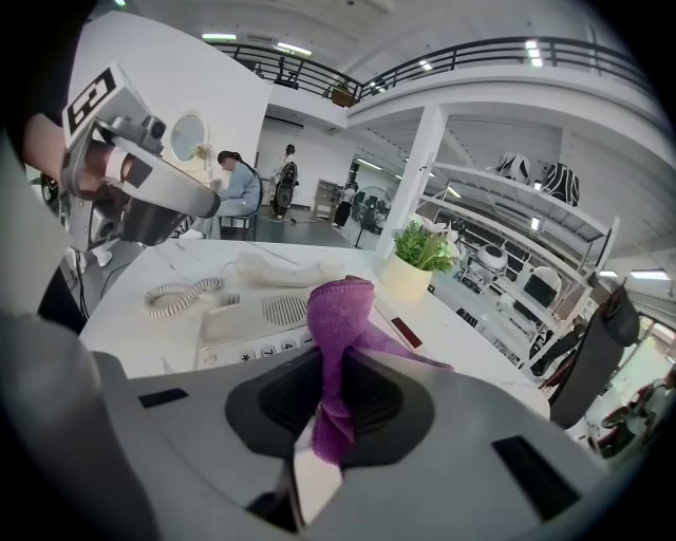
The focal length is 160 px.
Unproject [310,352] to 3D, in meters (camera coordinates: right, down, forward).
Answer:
(-0.017, 0.053, 0.092)

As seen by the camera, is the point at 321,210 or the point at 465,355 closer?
the point at 465,355

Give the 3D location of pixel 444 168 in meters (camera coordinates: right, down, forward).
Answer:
(1.247, -1.157, 1.466)

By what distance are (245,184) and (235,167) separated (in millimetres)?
220

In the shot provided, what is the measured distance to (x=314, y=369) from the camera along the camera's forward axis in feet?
0.286

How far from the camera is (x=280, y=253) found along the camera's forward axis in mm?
390

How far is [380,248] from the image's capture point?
2243 mm

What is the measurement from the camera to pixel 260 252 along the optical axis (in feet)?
1.201

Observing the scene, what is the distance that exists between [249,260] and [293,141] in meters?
4.768

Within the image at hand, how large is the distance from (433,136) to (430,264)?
7.105 feet

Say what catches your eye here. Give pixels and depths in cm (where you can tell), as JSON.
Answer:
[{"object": "coiled cord", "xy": [179, 298]}, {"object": "cloth", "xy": [339, 328], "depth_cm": 10.3}]

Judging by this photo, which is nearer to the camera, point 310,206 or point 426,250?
point 426,250

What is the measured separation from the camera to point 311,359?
8.6cm

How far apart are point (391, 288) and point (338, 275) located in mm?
149

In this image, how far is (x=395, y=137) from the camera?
3.048 meters

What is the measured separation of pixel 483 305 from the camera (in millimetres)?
1609

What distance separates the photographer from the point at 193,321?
15.2cm

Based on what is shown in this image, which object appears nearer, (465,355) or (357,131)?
(465,355)
